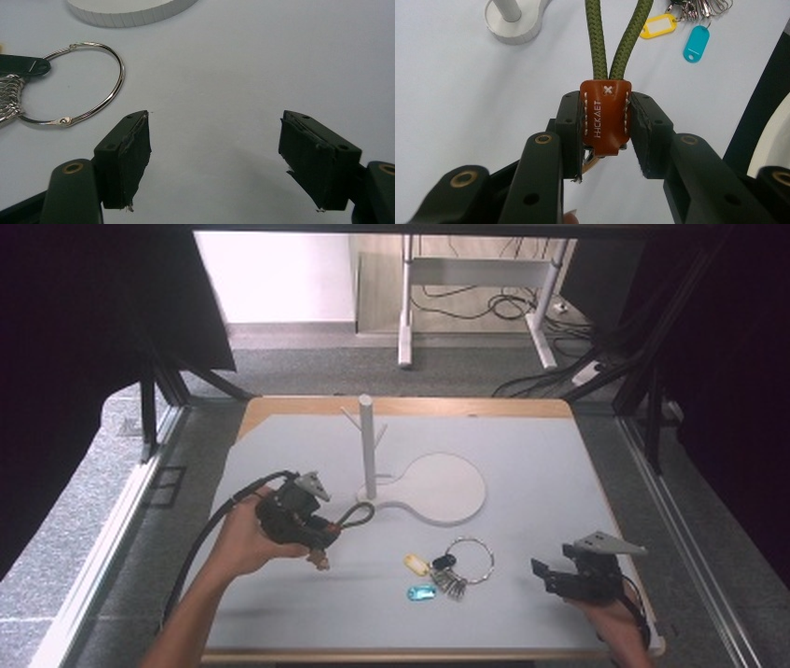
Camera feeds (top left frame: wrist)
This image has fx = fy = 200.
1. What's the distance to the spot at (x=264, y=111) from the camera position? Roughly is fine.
~14 cm
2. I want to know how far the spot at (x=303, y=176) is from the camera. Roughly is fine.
~8 cm
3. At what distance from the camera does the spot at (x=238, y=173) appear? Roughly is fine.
~12 cm
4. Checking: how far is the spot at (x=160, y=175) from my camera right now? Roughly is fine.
~12 cm
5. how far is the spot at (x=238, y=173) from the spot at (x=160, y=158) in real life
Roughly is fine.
~5 cm
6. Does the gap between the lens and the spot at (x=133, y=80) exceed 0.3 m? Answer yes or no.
no
